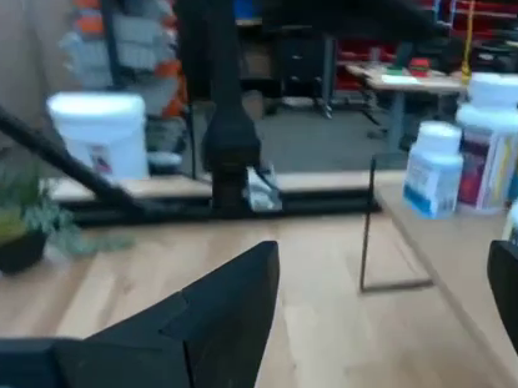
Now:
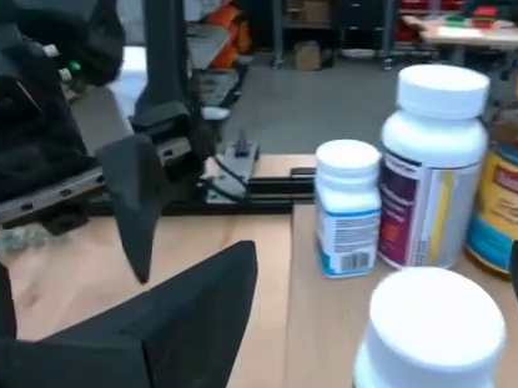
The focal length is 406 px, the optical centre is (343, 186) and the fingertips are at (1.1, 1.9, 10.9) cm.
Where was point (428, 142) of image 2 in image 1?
[495, 119]
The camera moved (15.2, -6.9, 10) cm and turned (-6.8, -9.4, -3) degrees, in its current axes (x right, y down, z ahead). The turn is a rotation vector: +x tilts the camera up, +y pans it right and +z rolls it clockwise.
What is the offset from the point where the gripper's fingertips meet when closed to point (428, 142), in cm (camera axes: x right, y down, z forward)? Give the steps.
Same point in image 1: (495, 119)
Lens distortion: small
Corrected for the turn = (495, 119) rotated by (6.8, 9.4, 3) degrees = (588, 71)
Shift in x = 588 - 428 = 160 px
Pixels from centre = 588 - 343 = 245 px
Depth = (focal length * move right - pixels from centre * move ahead) / shift = (406 * 15.2 - 245 * 10) / 160 = (6171.2 - 2450) / 160 = 3721.2 / 160 = 23.3 cm
Right of the camera = (x - centre x) * depth / focal length = (428 - 343) * 23.3 / 406 = 4.9 cm
Down from the camera = (y - centre y) * depth / focal length = (142 - 186) * 23.3 / 406 = -2.5 cm
From the fingertips = (right, down, depth) - fingertips = (4.9, -2.5, 23.3) - (1.1, 1.9, 10.9) = (3.8, -4.4, 12.4) cm
Would the fingertips close on that exact spot? no
